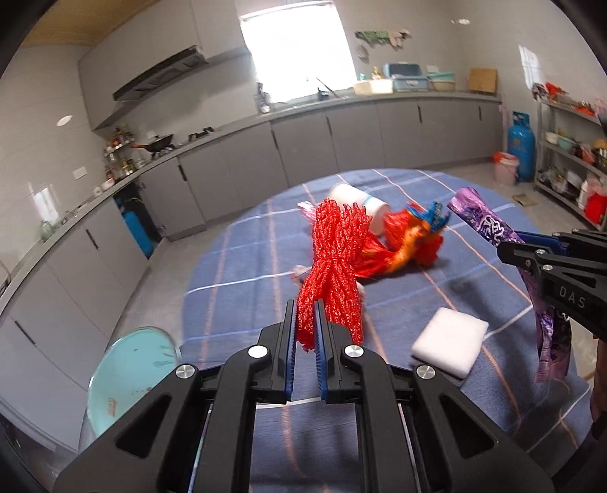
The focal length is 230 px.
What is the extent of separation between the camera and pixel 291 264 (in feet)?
1.098

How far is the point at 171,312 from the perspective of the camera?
123.3cm

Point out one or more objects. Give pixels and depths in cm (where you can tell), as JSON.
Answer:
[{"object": "light blue bin", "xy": [128, 375], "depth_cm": 28.9}, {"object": "bundled red mesh net", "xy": [336, 261]}, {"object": "metal shelf rack", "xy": [569, 159]}, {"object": "blue checked tablecloth", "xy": [242, 265], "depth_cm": 35.4}]

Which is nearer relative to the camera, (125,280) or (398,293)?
(398,293)

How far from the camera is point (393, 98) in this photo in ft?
5.015

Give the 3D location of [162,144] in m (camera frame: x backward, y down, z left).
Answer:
(-1.691, -0.953, 1.291)

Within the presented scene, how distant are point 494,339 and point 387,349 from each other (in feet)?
0.355

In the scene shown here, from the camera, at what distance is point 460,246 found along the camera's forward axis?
275 mm

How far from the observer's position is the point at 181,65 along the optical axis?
1369mm

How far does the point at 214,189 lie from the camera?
1.825 meters

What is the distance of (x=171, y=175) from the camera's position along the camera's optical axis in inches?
66.32

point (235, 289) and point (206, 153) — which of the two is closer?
point (235, 289)

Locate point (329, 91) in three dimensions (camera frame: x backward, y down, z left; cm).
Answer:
(-183.5, -148.4, -23.8)

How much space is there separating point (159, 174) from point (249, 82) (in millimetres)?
1216

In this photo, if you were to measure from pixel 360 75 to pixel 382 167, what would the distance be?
102.6 cm

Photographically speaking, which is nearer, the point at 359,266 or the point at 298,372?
the point at 298,372

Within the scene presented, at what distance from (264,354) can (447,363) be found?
0.471ft

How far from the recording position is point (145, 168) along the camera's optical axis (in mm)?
1600
